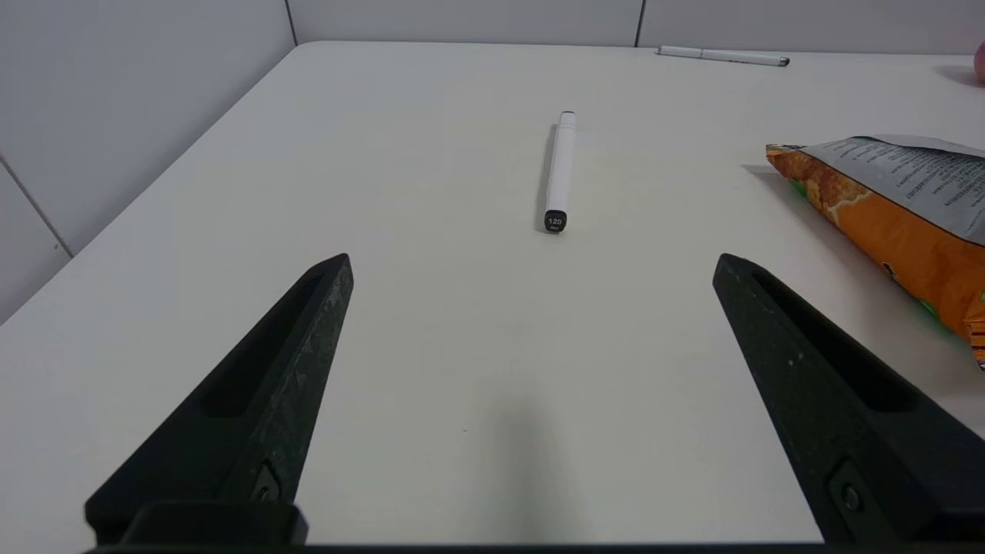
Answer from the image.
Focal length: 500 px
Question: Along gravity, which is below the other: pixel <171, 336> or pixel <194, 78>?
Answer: pixel <171, 336>

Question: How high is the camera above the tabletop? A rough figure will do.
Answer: approximately 18 centimeters

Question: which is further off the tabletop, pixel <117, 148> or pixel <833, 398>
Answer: pixel <833, 398>

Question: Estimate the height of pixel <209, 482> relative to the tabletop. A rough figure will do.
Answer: approximately 12 centimeters

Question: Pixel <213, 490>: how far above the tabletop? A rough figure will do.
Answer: approximately 12 centimeters

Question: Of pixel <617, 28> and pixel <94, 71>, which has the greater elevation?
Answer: pixel <94, 71>

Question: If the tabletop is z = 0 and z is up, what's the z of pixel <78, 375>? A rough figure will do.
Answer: approximately 0 centimeters

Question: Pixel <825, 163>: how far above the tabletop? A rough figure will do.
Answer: approximately 3 centimeters

